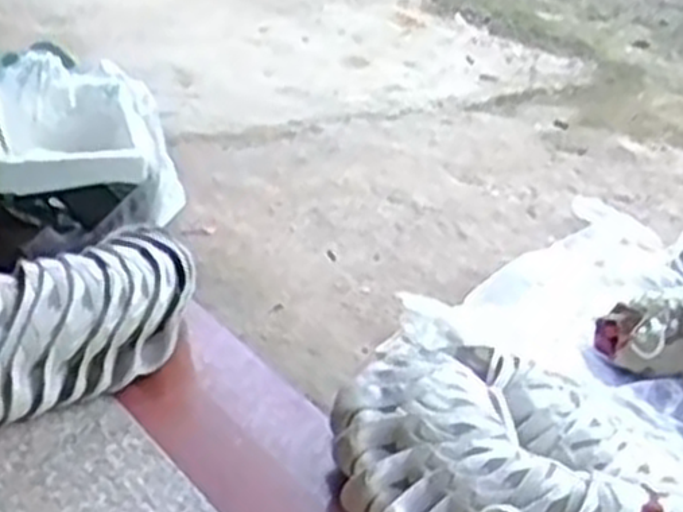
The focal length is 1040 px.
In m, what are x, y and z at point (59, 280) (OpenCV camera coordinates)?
(-0.368, 0.032, 1.343)

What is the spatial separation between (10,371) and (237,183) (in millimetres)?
894

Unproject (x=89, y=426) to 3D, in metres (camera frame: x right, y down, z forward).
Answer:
(-0.322, 0.218, 1.310)

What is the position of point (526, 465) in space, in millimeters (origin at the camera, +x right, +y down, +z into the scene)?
(198, 226, 1122)

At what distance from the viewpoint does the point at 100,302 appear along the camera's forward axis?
4.394ft

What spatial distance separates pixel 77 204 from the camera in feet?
5.507

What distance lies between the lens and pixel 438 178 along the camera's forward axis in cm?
238.0

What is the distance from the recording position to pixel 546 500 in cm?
107.2

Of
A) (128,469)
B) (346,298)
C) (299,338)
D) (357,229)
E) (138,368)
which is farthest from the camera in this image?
(357,229)

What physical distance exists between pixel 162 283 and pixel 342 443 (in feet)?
1.208

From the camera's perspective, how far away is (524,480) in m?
1.100

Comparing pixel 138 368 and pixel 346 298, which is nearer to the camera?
pixel 138 368

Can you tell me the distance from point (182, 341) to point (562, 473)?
605 mm

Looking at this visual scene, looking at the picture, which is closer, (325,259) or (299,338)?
(299,338)

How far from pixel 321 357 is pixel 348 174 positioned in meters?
0.812

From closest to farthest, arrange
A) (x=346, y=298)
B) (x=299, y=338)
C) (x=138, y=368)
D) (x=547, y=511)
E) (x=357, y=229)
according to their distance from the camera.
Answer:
(x=547, y=511)
(x=138, y=368)
(x=299, y=338)
(x=346, y=298)
(x=357, y=229)

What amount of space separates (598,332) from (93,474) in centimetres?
85.2

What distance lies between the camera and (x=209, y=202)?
202.8 centimetres

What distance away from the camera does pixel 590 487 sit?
3.561 feet

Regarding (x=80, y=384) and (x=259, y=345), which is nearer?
(x=80, y=384)

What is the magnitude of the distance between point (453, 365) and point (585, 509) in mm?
311

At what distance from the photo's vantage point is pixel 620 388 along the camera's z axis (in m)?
1.540

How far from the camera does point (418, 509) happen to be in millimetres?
1106
